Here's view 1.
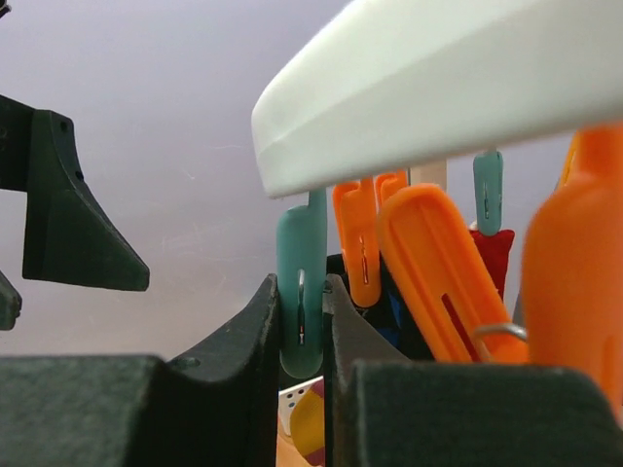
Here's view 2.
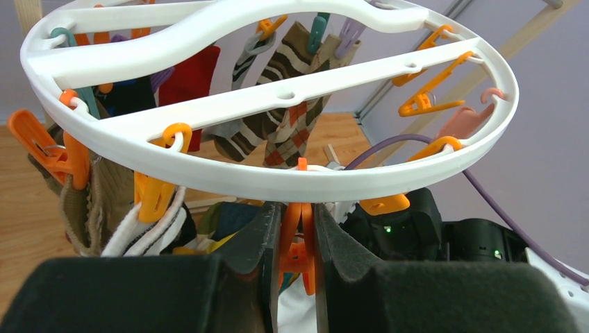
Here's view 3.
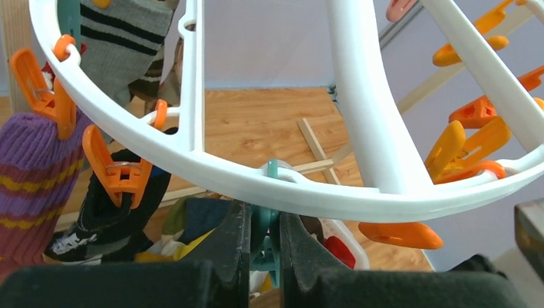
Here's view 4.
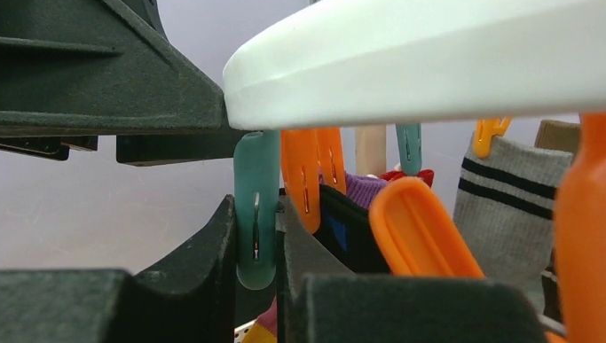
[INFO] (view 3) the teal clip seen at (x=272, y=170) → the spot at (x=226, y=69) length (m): 0.674
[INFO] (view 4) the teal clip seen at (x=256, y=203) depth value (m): 0.125
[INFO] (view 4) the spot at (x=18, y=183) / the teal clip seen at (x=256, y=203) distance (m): 0.507
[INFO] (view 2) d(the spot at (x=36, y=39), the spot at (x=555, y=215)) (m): 0.904
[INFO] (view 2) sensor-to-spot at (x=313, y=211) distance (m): 0.124
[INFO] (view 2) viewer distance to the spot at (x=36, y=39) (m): 0.154
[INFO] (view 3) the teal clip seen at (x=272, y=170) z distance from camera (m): 0.116
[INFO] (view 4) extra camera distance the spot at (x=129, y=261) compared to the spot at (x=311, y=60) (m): 0.520
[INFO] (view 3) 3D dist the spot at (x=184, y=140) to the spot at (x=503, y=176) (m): 0.126
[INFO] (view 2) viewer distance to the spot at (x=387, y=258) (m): 0.331
